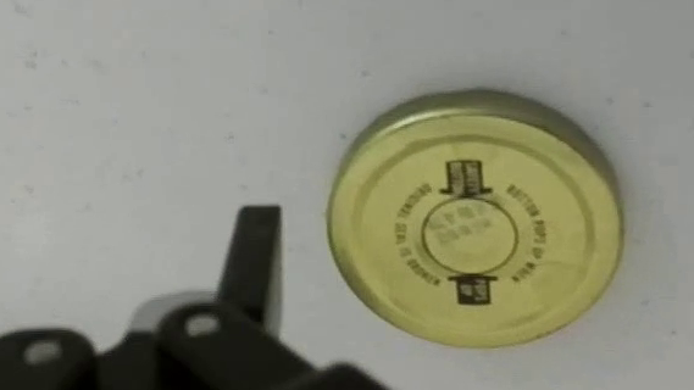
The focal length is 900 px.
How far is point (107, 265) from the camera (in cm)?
23.5
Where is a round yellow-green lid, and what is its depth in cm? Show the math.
Position in the image: (477, 195)
Opposite edges: (328, 218), (622, 218)
Size in the image = 622 - 328 = 294 px
True size ~ 6.5 cm
Distance = focal length * true size / size in the image = 900 * 6.5 / 294 = 19.9 cm
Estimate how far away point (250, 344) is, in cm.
11.0
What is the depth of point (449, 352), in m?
0.23
